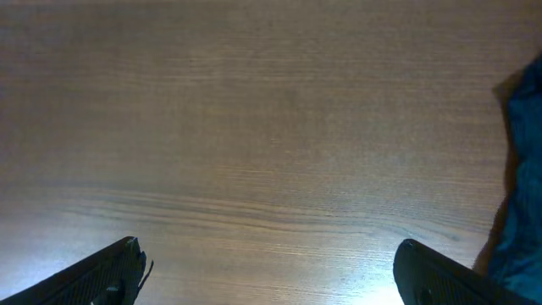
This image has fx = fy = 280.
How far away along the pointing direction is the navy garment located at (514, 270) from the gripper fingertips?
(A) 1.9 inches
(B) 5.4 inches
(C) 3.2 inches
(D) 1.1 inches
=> B
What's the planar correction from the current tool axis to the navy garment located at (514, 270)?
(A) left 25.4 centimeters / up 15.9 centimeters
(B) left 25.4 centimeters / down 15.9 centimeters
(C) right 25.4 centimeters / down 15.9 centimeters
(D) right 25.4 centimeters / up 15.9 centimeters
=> C
